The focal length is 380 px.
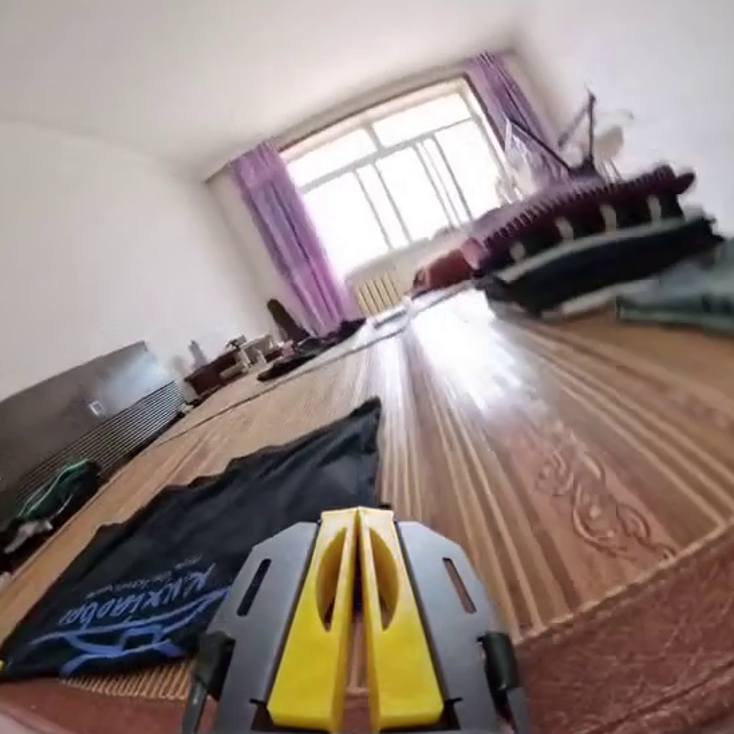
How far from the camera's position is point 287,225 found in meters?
5.32

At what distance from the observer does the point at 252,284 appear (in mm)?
5414

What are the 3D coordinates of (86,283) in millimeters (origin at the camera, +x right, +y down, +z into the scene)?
(-2270, -829, 2651)

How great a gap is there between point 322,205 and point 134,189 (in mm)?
2605

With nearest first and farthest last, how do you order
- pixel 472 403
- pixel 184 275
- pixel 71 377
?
pixel 472 403, pixel 71 377, pixel 184 275

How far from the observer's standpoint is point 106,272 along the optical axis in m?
2.91

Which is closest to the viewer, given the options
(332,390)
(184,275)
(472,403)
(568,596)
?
(568,596)

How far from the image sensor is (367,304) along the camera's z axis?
5465 mm

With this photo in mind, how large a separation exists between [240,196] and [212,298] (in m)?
1.95

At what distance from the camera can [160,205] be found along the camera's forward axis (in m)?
3.97

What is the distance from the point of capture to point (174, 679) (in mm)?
231

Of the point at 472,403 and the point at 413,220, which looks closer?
the point at 472,403

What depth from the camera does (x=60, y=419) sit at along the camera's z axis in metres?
1.96

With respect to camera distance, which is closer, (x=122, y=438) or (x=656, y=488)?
(x=656, y=488)

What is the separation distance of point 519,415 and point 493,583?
0.20 meters

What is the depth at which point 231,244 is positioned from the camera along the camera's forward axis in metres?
5.26

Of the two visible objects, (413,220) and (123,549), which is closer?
(123,549)

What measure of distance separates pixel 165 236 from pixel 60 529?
12.066ft

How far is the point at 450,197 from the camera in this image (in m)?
5.14

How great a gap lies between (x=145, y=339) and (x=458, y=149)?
4643 mm

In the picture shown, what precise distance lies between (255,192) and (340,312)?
2.20m

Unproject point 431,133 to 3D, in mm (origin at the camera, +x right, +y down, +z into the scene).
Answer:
(900, -3366, 4986)

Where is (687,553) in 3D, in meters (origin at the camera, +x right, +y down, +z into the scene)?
(0.168, 0.082, 0.136)
